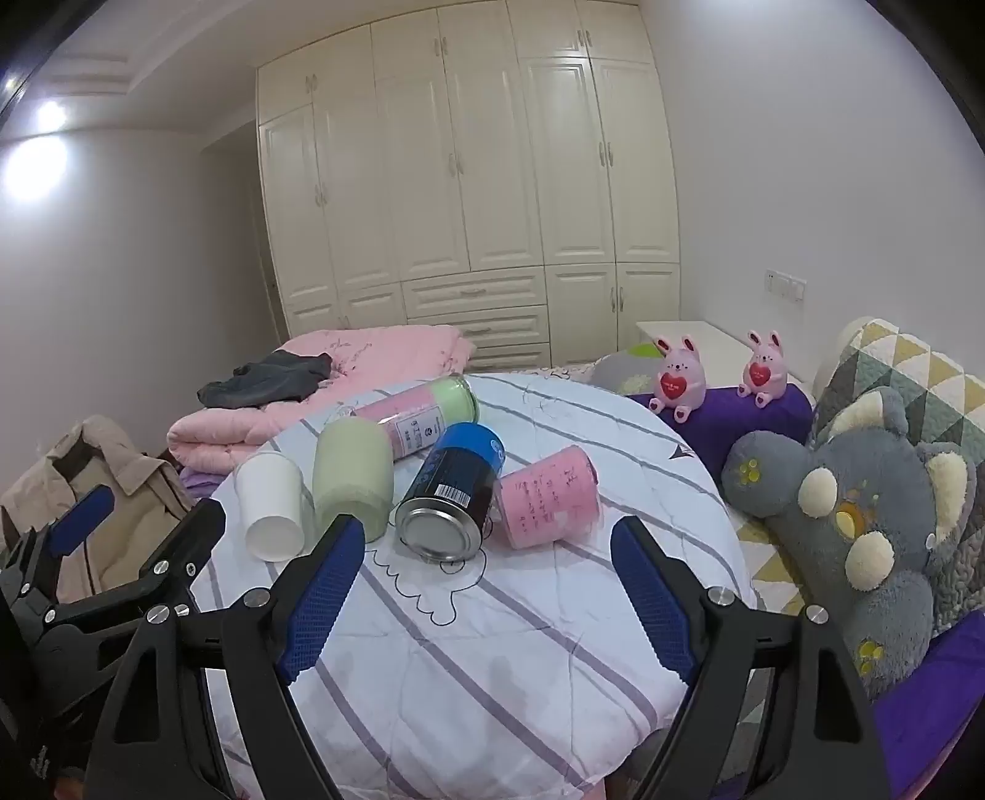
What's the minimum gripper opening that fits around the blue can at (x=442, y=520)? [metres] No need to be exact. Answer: Somewhere near 0.06 metres.
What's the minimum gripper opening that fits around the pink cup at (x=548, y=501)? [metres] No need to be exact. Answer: Somewhere near 0.07 metres.
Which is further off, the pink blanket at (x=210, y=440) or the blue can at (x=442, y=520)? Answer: It's the pink blanket.
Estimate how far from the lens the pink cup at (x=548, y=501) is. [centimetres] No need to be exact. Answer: It's 25 centimetres away.
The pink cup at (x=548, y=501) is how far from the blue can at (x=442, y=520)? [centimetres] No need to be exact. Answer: Estimated: 7 centimetres.
